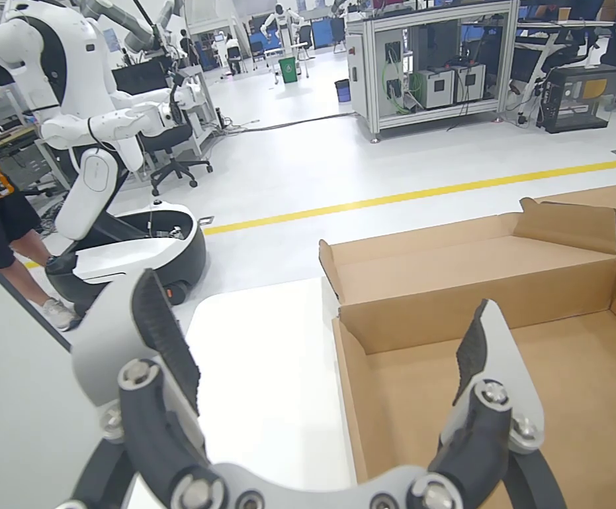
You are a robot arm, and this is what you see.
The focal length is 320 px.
the spot at <548, 291> depth (m): 0.33
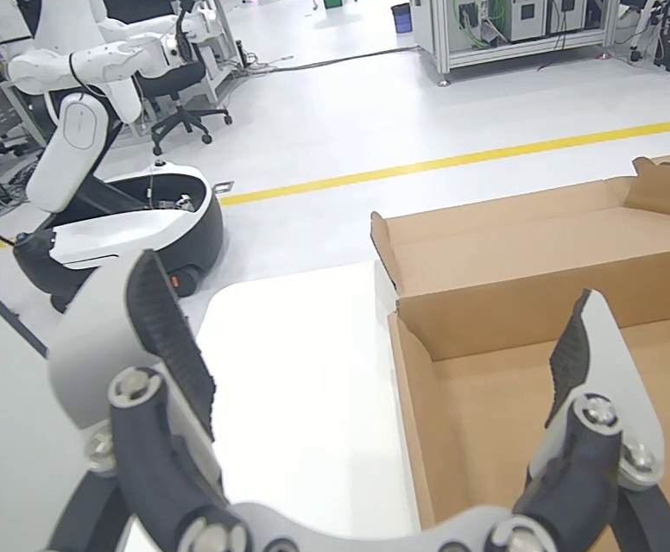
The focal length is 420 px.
the spot at <363, 73> depth (m): 3.24
